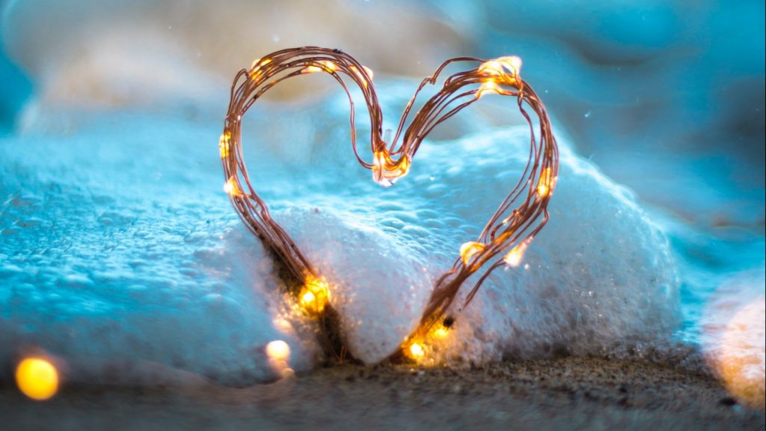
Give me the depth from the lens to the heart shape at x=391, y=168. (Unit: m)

0.291 m.

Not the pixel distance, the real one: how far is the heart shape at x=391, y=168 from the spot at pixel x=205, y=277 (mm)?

72 mm.

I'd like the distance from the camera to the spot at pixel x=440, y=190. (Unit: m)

0.381 m.

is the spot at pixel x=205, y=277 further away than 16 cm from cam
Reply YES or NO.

YES.

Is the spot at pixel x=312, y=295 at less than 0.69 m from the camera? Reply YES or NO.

YES.

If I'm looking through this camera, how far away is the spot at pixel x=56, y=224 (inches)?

13.5 in.

